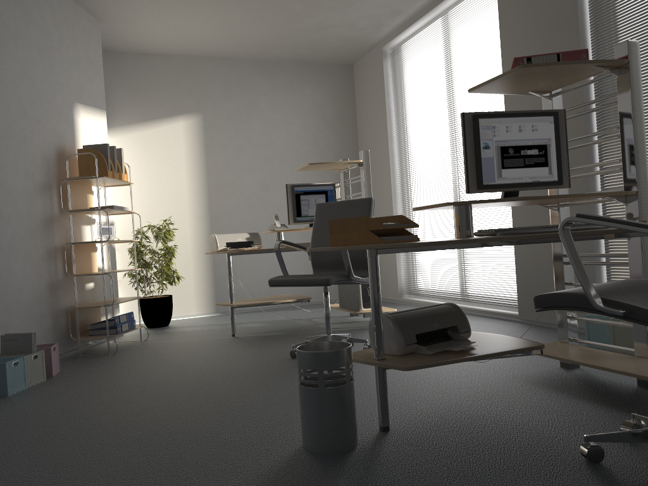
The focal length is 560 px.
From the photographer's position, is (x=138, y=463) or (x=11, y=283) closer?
(x=138, y=463)

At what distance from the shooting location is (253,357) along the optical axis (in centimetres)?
384

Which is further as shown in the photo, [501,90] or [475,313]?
[475,313]

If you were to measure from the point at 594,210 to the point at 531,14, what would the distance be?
1569mm

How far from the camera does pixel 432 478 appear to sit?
174 cm

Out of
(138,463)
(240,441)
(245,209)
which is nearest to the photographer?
(138,463)

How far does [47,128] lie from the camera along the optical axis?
14.3ft

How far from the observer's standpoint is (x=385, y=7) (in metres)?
5.47

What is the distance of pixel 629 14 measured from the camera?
352 centimetres

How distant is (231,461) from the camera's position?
199 cm

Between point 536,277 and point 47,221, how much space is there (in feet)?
12.4

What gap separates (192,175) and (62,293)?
2.37m

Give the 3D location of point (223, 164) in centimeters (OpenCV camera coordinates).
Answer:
(-117, -91, 653)

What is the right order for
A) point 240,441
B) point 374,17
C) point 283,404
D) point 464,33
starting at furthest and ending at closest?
point 374,17
point 464,33
point 283,404
point 240,441

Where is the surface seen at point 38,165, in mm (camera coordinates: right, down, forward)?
(-2139, -580, 4201)

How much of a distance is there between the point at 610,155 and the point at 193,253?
14.3ft

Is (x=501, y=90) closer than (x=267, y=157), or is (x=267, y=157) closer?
(x=501, y=90)

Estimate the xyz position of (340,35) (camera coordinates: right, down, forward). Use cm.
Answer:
(18, -226, 613)

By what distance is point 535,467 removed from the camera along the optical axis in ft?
5.79

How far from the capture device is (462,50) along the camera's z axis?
5156 millimetres

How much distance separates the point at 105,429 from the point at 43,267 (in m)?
2.17

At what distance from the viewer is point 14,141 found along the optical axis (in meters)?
3.94

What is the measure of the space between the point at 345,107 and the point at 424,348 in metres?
5.34
